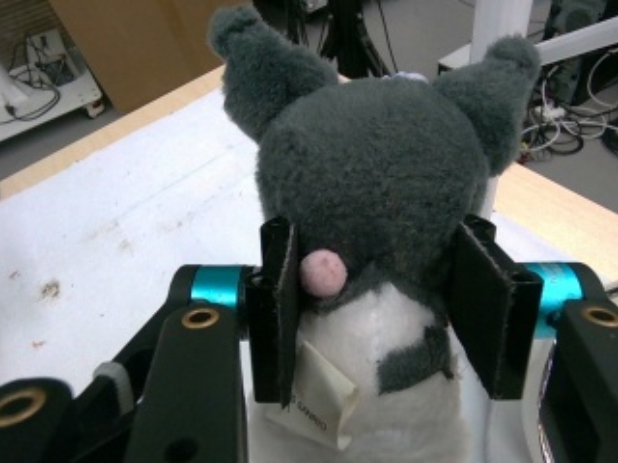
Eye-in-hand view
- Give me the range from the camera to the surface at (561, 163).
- 1.226 metres
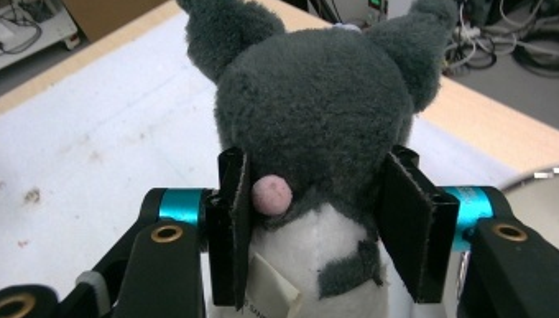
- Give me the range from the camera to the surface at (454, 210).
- 0.071 metres
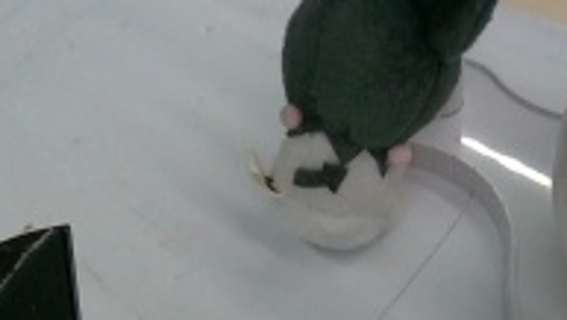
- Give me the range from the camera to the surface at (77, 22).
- 0.414 metres
